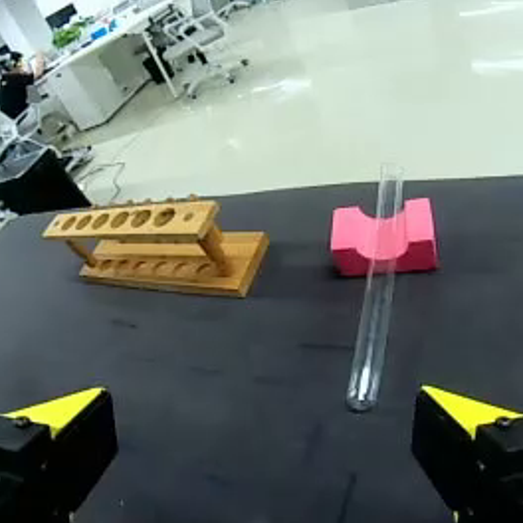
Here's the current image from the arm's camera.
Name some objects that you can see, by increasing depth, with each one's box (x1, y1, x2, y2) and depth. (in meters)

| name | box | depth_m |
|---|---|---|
| clear glass test tube | [347, 164, 404, 412] | 0.273 |
| pink block | [331, 198, 438, 277] | 0.319 |
| wooden test tube rack | [44, 196, 269, 297] | 0.427 |
| green potted plant | [52, 22, 85, 50] | 3.656 |

